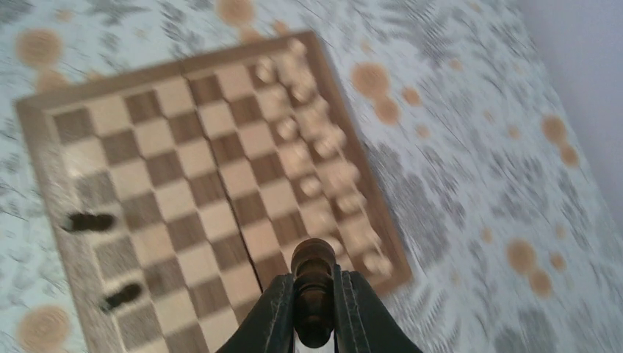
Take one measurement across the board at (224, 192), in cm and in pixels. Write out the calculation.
True size ≈ 28.8 cm
Edges: (57, 243), (363, 151)
Size in pixels = sqrt((363 - 57)^2 + (243 - 151)^2) = 320 px
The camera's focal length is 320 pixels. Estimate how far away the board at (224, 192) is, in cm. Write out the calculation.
Depth = focal length * true size / size in pixels = 320 * 28.8 / 320 = 28.8 cm
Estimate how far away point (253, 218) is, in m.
0.30
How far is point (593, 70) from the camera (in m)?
0.39
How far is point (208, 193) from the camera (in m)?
0.29
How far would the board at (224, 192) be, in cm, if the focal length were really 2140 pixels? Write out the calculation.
Depth = focal length * true size / size in pixels = 2140 * 28.8 / 320 = 192.6 cm
